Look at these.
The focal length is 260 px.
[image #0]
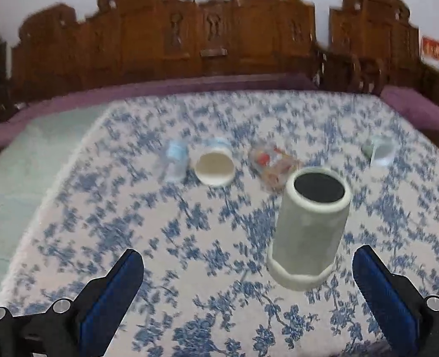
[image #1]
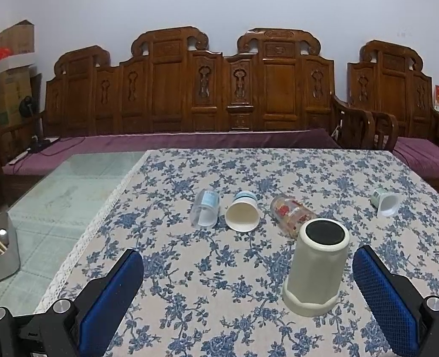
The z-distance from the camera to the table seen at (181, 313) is 362 millimeters.
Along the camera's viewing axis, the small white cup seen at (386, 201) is 528 millimeters out.
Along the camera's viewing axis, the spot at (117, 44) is 1563 millimeters out.
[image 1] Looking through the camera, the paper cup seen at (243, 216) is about 532 millimeters away.
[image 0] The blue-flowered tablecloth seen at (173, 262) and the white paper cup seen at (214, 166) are 184 millimeters apart.
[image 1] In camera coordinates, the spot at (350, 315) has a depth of 324 millimeters.
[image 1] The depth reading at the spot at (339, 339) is 290 millimeters.
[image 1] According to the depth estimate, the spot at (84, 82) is 1637 millimeters from the camera.
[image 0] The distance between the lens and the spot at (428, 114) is 955 millimeters.
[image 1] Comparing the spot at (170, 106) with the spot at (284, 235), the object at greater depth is the spot at (170, 106).
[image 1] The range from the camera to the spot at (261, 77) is 1511 millimeters.
